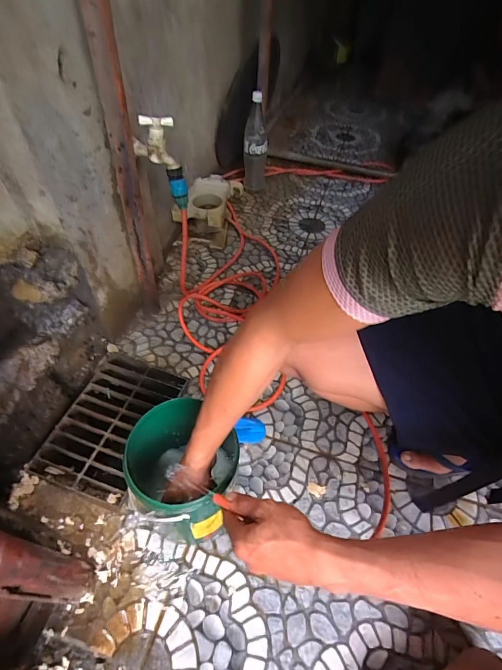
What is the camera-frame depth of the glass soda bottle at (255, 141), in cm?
127.5
